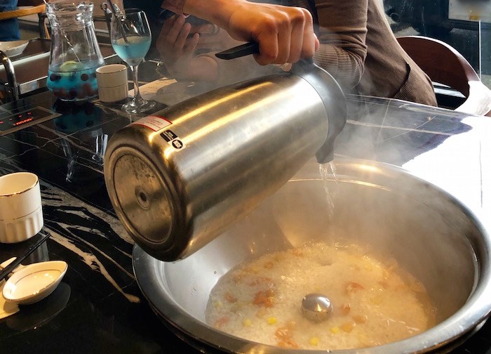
Jaw opening for the small ceramic cup seen at (112, 82)?
0.2 feet
gripper aperture needed for the blue drink in pitcher seen at (74, 80)?
0.3 feet
The stainless steel pitcher seen at (219, 156), length end to end?
Options: 0.4 feet | 0.9 feet
0.9 feet
Tell me how long the wine glass seen at (132, 50) is, end to end.
Options: 0.3 feet | 0.6 feet
0.6 feet
Does the wine glass seen at (132, 50) fit in 0.34 feet of space side to side?
Options: Yes | No
Yes
The rice porridge seen at (334, 277), length end to end?
Options: 1.0 feet | 0.4 feet | 2.0 feet
1.0 feet
